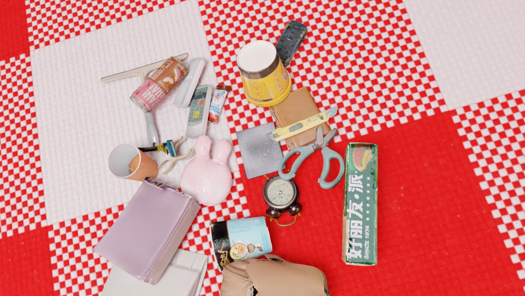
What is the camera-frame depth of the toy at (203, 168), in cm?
87.6
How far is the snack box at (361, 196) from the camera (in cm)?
78.2
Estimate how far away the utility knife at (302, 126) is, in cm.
86.3
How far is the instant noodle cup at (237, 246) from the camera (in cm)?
80.9
